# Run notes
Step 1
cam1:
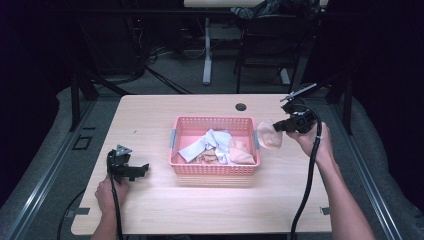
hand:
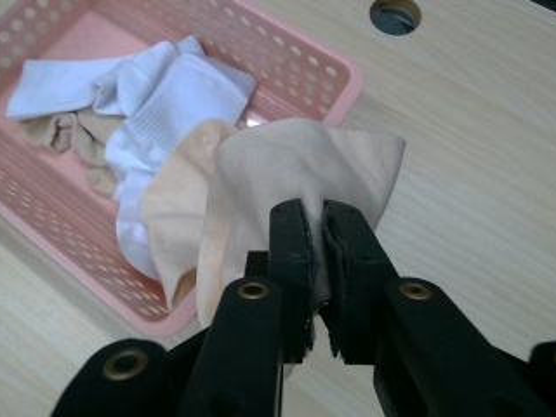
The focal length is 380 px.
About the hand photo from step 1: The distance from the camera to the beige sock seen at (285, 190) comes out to 0.13 meters.
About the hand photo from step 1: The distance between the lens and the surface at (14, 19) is 0.31 meters.
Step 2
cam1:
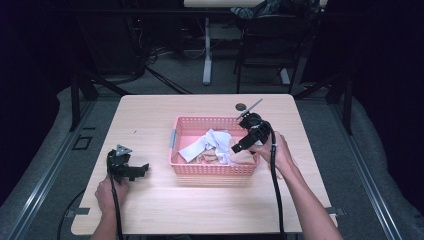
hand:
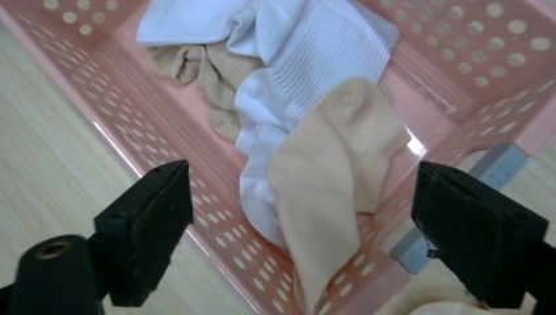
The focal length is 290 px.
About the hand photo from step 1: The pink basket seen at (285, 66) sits 0.29 meters from the camera.
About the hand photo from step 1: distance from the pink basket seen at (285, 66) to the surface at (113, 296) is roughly 0.20 meters
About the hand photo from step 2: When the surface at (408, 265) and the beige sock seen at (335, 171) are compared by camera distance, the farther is the beige sock seen at (335, 171).
